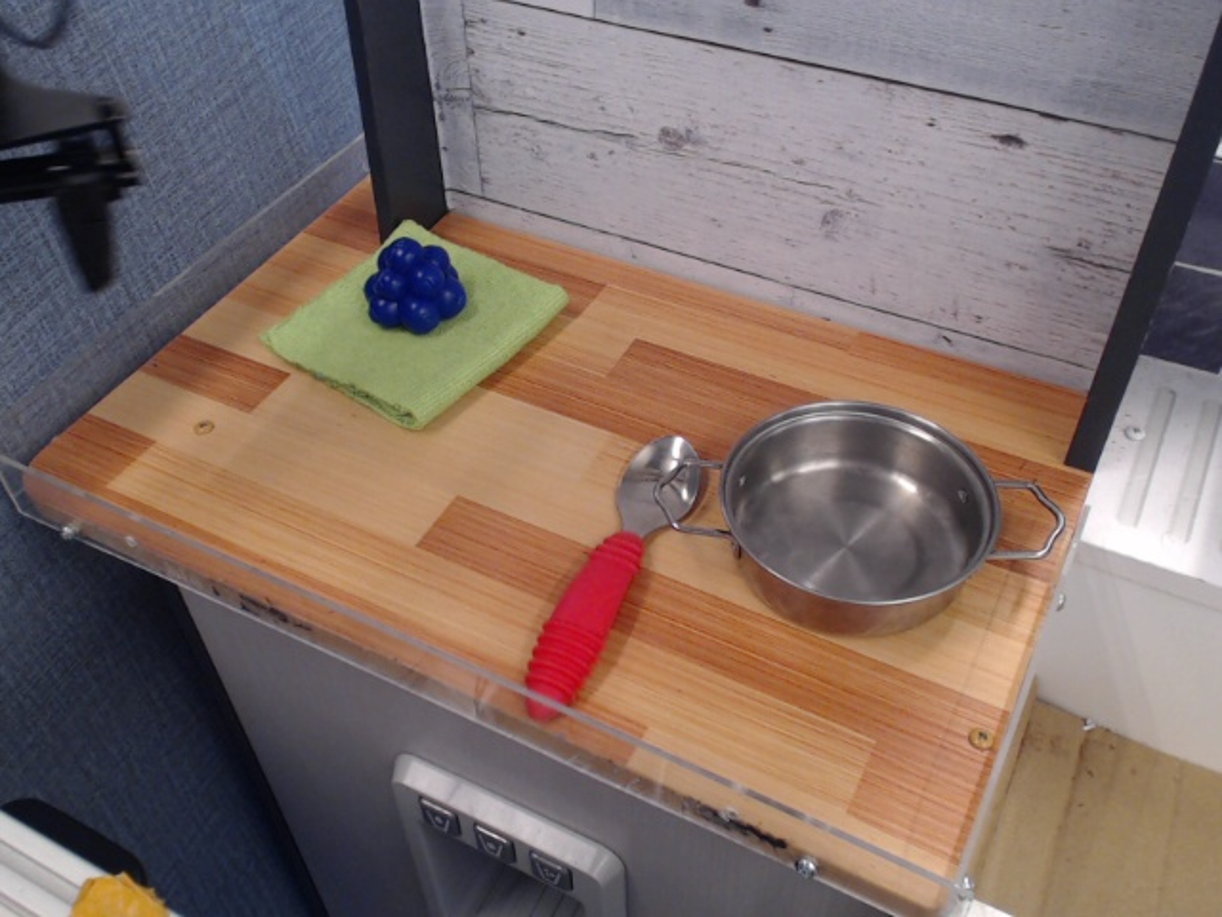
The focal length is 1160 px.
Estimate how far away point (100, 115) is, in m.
0.37
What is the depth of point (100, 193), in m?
0.38
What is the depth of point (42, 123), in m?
0.37
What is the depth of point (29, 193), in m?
0.38
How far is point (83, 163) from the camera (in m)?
0.38
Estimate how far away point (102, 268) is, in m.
0.40
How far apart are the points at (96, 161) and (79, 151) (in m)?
0.006
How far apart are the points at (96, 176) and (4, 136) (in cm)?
2.8
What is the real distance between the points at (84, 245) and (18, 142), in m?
0.04
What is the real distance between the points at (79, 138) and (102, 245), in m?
0.04
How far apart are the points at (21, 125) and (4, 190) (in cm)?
2.6
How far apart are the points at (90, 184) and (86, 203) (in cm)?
0.8
